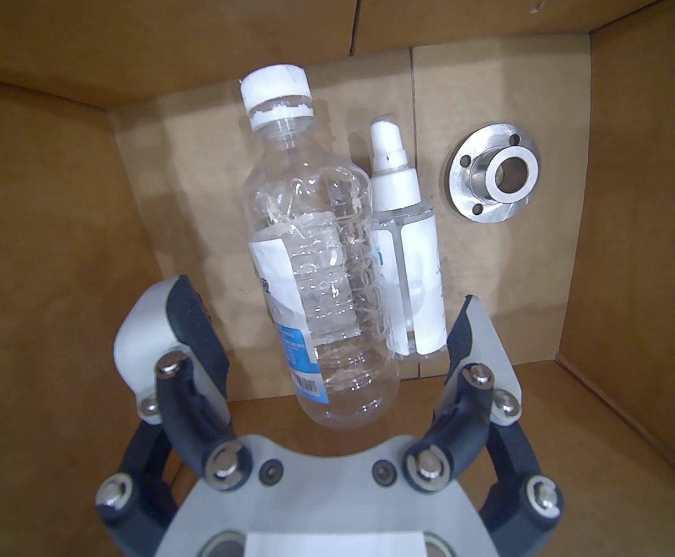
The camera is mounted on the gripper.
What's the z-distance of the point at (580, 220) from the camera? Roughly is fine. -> The point at (580, 220) sits about 17 cm away.
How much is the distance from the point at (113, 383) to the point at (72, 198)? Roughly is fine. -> About 10 cm, straight-line.
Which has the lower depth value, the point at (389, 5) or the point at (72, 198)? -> The point at (389, 5) is in front.
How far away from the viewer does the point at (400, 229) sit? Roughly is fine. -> I'd estimate 14 cm.
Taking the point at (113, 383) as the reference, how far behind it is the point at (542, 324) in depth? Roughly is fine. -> Around 6 cm deeper.
